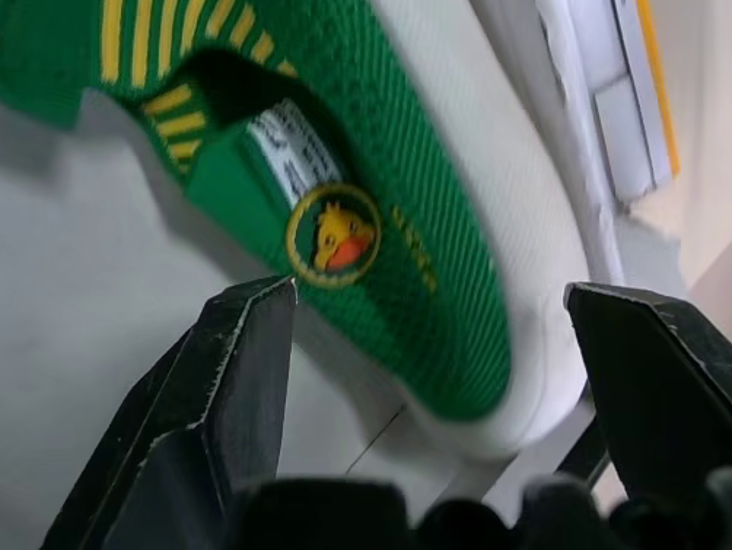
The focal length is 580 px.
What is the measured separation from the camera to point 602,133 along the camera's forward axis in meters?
0.173

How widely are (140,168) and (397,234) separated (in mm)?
56

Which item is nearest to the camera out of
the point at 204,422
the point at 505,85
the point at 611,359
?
the point at 204,422

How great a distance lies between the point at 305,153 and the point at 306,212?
0.012 meters

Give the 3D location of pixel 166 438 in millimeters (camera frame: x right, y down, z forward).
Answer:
(-21, 17, 61)

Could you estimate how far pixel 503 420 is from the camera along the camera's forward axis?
5.10 inches

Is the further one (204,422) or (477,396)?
(477,396)

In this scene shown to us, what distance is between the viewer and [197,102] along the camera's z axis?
117mm

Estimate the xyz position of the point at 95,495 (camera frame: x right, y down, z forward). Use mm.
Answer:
(-27, 22, 58)

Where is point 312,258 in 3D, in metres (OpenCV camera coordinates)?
(-0.011, -0.003, 0.124)

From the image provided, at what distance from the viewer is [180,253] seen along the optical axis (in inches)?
5.06

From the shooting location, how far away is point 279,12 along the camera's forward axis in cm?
10.9

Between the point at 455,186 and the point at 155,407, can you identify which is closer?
the point at 155,407

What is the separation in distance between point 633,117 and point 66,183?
165 millimetres

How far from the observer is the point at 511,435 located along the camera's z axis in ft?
0.428

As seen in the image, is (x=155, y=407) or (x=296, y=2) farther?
(x=296, y=2)

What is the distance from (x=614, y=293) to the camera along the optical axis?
8.7 centimetres

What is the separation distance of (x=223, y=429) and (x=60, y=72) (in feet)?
0.249

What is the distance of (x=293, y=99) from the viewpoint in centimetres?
11.9

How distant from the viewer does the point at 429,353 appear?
0.131 metres

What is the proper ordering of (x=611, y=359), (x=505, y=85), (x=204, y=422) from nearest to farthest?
(x=204, y=422) → (x=611, y=359) → (x=505, y=85)

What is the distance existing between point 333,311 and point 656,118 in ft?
0.456

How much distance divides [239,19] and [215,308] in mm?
61
